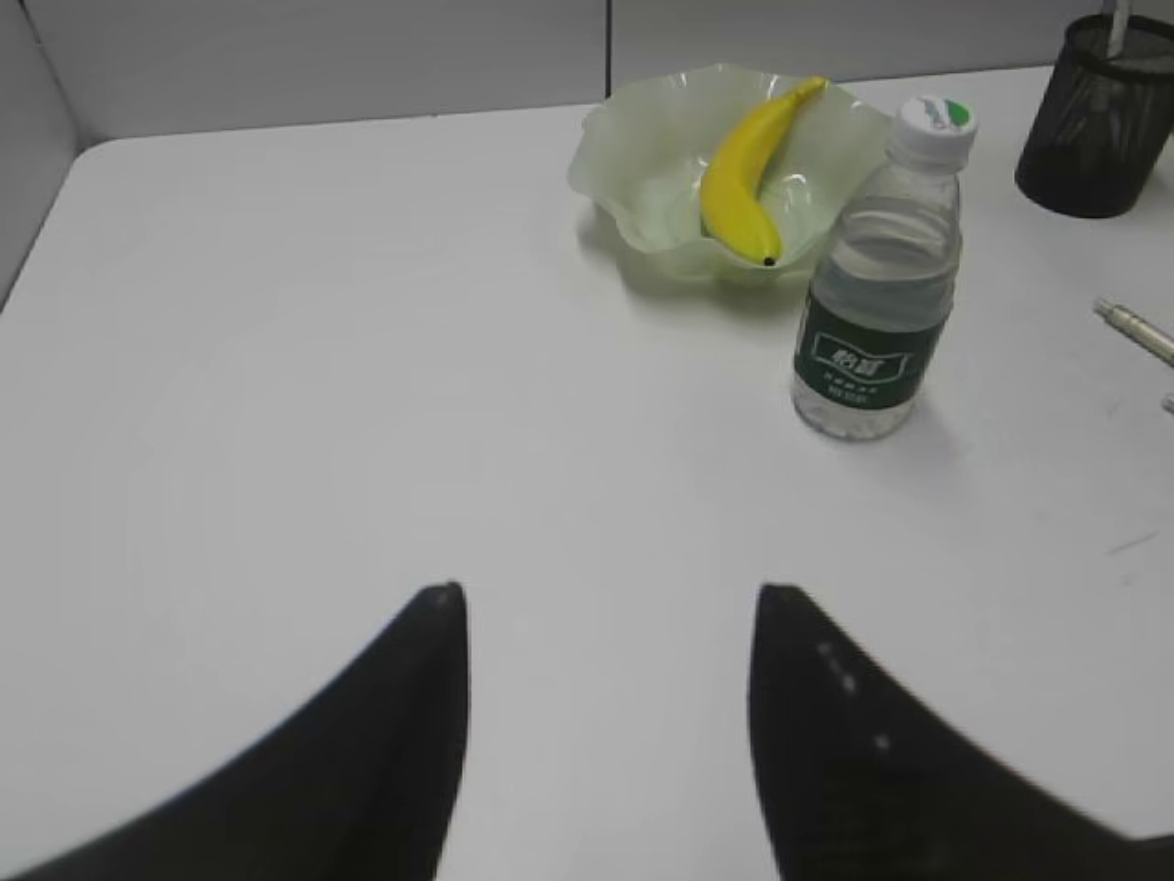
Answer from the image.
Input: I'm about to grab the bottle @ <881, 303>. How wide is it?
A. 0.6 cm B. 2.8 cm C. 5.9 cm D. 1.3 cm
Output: C
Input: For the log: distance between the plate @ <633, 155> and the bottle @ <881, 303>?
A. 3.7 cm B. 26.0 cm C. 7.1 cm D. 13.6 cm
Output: B
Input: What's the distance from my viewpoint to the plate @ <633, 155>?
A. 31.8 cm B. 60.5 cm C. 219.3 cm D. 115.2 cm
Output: B
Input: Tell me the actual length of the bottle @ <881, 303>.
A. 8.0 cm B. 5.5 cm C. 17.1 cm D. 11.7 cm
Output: C
